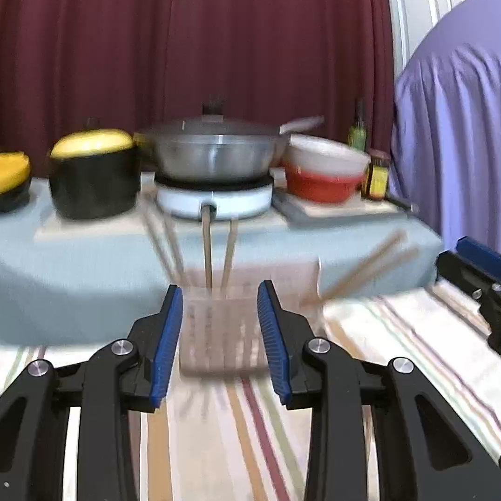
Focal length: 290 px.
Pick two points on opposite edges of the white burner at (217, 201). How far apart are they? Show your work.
True size ≈ 23.3 cm
Opposite edges: (157, 201), (271, 201)
Size in pixels = 271 - 157 = 114 px
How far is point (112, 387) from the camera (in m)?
0.06
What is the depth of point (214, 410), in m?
0.29
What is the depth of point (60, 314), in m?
0.44
